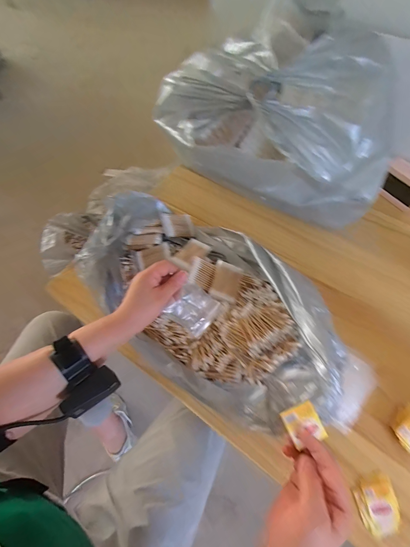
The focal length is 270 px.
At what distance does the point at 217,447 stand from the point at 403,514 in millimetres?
295

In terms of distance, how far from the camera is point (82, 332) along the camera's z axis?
1.200 feet

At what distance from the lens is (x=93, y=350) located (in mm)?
356

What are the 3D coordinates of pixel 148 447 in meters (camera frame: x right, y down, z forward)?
(-0.101, 0.312, 0.480)

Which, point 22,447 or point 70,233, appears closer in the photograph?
point 22,447

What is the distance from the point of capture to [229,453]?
882mm

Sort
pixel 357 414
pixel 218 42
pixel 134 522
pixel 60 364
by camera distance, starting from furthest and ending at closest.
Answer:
1. pixel 218 42
2. pixel 357 414
3. pixel 134 522
4. pixel 60 364

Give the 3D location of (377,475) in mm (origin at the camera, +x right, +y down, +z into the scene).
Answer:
(269, 315, 417)

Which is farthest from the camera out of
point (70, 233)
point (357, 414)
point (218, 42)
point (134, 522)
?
point (70, 233)

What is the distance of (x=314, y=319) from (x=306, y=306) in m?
0.023

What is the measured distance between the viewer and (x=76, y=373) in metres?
0.351

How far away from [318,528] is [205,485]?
10.00 inches

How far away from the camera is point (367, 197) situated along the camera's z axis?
539mm

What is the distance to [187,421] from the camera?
1.646 ft

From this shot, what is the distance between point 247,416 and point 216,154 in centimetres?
41.0

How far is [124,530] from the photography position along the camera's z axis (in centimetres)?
37.6

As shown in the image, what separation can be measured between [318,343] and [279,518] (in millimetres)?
194

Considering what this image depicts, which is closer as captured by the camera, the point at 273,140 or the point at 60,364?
the point at 60,364

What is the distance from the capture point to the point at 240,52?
58.0cm

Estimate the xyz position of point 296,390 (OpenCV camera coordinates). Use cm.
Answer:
(11.9, 15.2, 34.8)

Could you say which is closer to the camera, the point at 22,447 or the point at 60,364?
the point at 60,364

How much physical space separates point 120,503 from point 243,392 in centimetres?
24.7

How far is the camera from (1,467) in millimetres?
432
